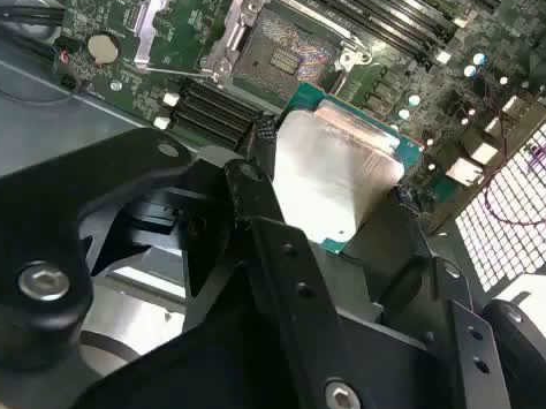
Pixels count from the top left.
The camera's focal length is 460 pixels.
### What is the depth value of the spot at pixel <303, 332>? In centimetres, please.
The depth is 6.9 centimetres.

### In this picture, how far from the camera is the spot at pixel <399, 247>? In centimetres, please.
It's about 13.0 centimetres away.

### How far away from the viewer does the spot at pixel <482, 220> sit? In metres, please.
It's about 0.308 metres away.

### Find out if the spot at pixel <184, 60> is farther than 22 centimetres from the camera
yes

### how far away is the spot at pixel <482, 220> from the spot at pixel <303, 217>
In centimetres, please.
approx 20.7 centimetres

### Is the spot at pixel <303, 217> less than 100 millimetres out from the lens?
no

